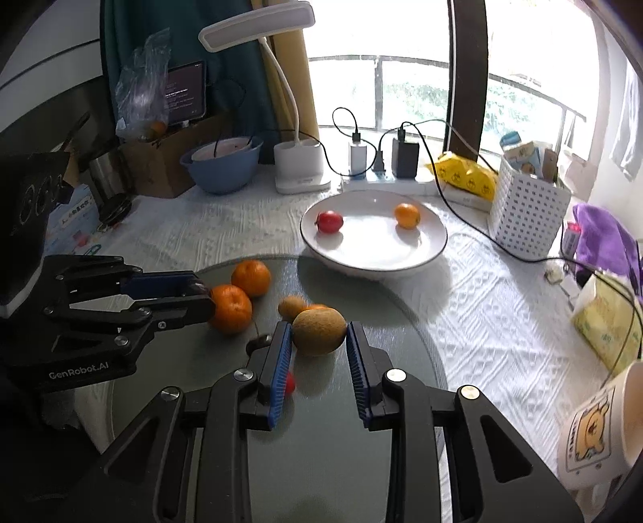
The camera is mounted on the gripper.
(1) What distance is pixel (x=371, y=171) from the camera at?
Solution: 41 centimetres or so.
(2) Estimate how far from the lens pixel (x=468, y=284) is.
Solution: Somewhere near 24 centimetres.
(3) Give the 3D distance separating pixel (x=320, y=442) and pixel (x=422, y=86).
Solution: My estimate is 196 centimetres.
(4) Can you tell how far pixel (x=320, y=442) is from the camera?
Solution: It's 14 centimetres away.
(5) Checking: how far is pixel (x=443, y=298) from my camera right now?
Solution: Roughly 23 centimetres.
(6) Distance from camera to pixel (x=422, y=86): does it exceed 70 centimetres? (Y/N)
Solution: Y
